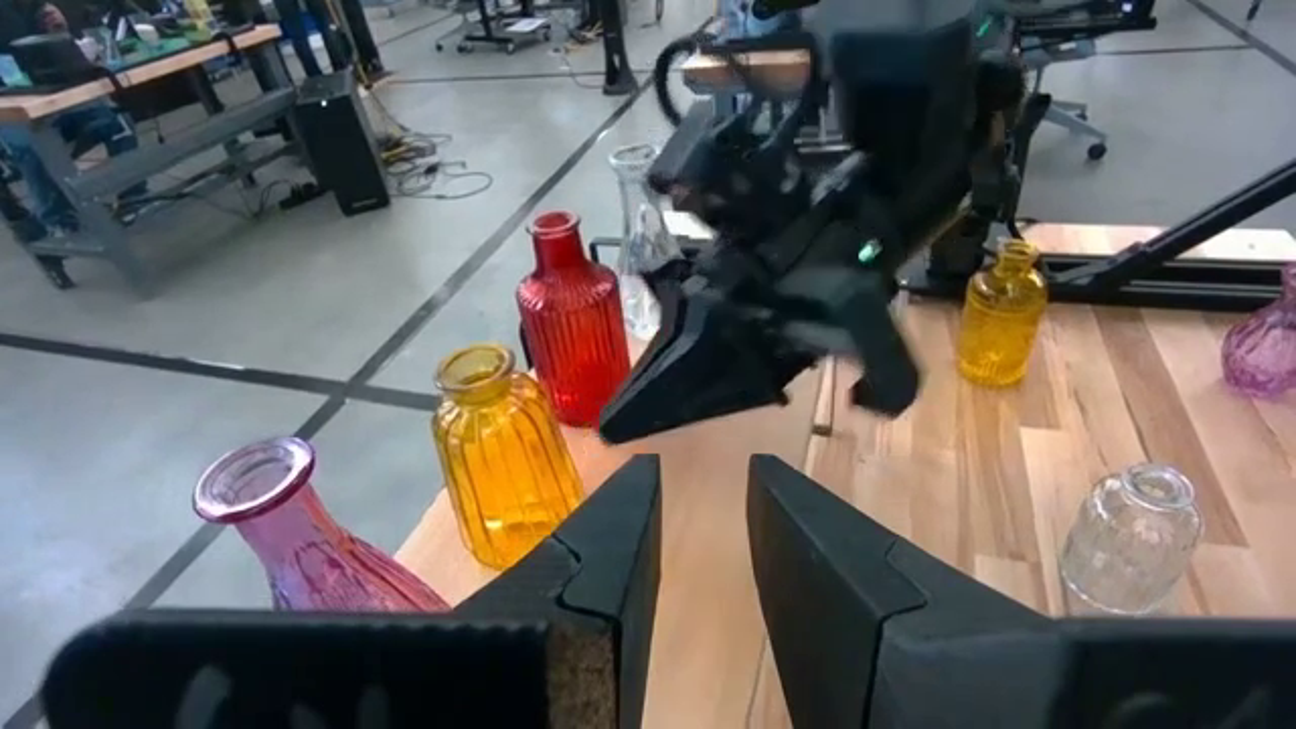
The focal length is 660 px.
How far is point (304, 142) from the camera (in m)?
3.36
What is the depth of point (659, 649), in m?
0.29
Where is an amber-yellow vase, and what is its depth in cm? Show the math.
Position in the image: (501, 446)
Endpoints: (444, 474), (557, 430)
Apparent size = √((557 - 444)² + (474 - 430)²) = 121 px
Real size ≈ 5.5 cm
Depth = focal length · real size / apparent size = 660 · 5.5 / 121 = 30.0 cm
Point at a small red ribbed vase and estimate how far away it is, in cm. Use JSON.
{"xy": [570, 296], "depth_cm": 35.8}
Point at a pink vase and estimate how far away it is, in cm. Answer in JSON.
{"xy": [331, 574], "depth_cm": 21.7}
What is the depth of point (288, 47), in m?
3.76
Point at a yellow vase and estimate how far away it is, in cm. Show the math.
Position in the image: (1005, 302)
Endpoints: (990, 385), (1016, 242)
Apparent size = √((1016 - 990)² + (385 - 242)²) = 145 px
Real size ≈ 13.2 cm
Depth = focal length · real size / apparent size = 660 · 13.2 / 145 = 60.1 cm
